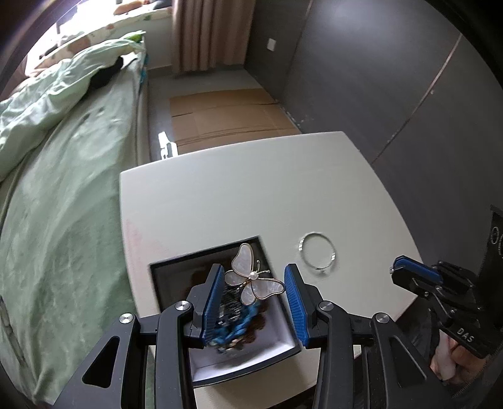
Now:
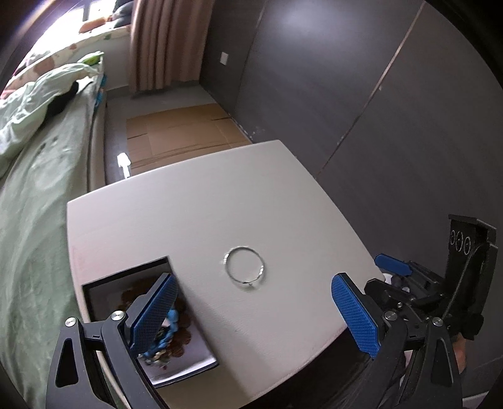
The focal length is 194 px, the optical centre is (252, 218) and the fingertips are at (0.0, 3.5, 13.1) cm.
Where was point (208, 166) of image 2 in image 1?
[268, 150]
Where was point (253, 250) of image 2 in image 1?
[326, 237]
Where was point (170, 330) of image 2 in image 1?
[248, 315]
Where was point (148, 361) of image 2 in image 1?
[222, 349]
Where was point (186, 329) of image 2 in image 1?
[262, 314]
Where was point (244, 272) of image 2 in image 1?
[317, 258]
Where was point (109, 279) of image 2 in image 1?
[181, 259]
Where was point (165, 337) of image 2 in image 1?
[243, 322]
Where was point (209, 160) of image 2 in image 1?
[269, 144]
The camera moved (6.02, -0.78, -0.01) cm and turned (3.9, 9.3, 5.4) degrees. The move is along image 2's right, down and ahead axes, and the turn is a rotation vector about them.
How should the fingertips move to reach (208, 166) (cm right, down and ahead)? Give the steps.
In image 1: (268, 150)
Lens distortion: too large to triangulate
Estimated depth ≈ 31.6 cm
Right of the camera ≈ -7.6 cm
Down from the camera ≈ -8.8 cm
Offset = (right, down, depth) - fingertips = (-7.6, -8.8, 31.6) - (0.0, 3.5, 13.1) = (-7.6, -12.3, 18.5) cm
Between the fingers? no
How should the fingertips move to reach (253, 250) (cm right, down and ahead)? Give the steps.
In image 1: (326, 237)
Lens distortion: too large to triangulate
Estimated depth ≈ 26.1 cm
Right of the camera = (x - centre x) × depth / focal length = (253 - 252) × 26.1 / 194 = 0.1 cm
Down from the camera = (y - centre y) × depth / focal length = (250 - 218) × 26.1 / 194 = 4.3 cm
Offset = (right, down, depth) - fingertips = (0.1, 4.3, 26.1) - (0.0, 3.5, 13.1) = (0.1, 0.8, 13.0) cm
Between the fingers? no
